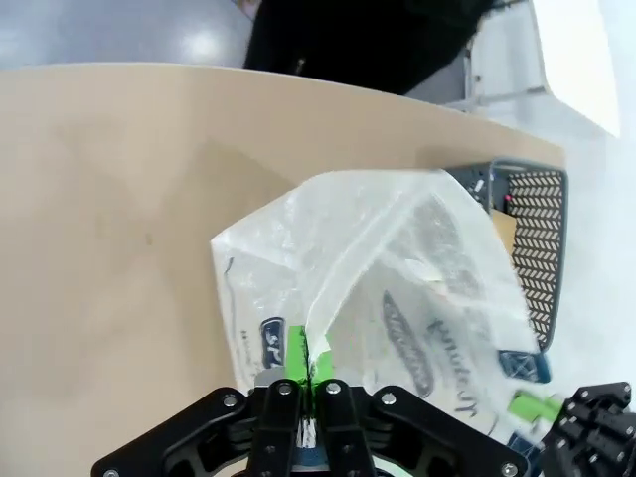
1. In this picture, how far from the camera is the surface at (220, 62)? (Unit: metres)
Around 1.132 m.
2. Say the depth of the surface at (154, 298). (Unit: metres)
Around 0.365 m.
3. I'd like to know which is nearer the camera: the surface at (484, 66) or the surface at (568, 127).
The surface at (568, 127).
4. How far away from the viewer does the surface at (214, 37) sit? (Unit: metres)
Around 1.104 m.
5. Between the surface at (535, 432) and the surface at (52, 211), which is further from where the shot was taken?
The surface at (52, 211).
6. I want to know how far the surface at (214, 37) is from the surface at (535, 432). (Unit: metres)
Around 1.412 m.
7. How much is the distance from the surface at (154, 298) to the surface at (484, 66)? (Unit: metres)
Around 1.843 m.
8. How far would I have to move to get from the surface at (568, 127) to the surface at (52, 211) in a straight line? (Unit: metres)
Around 1.614 m.
